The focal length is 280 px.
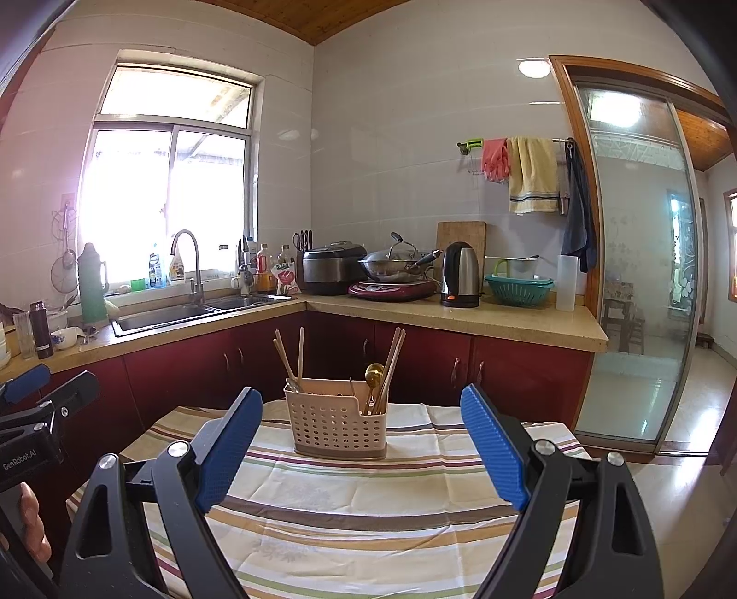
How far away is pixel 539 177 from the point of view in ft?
2.990

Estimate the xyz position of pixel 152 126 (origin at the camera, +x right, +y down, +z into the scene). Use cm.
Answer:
(-118.9, -109.1, 100.4)

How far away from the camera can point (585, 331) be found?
2.029 ft

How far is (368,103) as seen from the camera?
1469mm

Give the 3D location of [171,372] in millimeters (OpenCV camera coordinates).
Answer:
(-617, 187, 765)

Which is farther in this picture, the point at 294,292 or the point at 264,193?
the point at 264,193

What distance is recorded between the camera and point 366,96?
1464mm

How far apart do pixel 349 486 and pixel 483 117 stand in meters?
1.596

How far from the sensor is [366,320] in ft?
3.412

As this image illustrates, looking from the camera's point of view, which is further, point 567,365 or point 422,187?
point 422,187

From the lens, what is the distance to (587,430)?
1083mm

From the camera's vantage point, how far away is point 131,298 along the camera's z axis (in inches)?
41.35

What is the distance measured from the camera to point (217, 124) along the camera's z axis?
130.8 centimetres

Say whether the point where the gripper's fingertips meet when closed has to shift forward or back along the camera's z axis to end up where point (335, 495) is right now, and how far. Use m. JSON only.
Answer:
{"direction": "forward", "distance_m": 0.277}

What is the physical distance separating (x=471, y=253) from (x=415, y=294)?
0.295m

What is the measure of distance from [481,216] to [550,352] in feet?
2.689

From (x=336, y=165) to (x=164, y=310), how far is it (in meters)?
1.401

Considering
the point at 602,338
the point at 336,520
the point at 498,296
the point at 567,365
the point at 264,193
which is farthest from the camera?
the point at 264,193

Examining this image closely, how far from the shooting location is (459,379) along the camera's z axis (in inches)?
33.20

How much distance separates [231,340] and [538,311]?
3.696 ft

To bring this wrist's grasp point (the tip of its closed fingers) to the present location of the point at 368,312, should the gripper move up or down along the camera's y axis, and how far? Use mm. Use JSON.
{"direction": "up", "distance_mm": 50}

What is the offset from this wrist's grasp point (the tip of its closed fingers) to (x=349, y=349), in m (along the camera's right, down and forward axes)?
(-0.040, 0.095, 0.991)

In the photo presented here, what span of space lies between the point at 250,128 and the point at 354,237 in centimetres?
108.7

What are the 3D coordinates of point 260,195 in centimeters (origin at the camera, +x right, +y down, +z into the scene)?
(-62.6, -76.5, 160.0)

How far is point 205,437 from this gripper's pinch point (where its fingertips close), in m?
0.074

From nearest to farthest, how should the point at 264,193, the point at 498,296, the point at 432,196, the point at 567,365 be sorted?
the point at 567,365
the point at 498,296
the point at 432,196
the point at 264,193
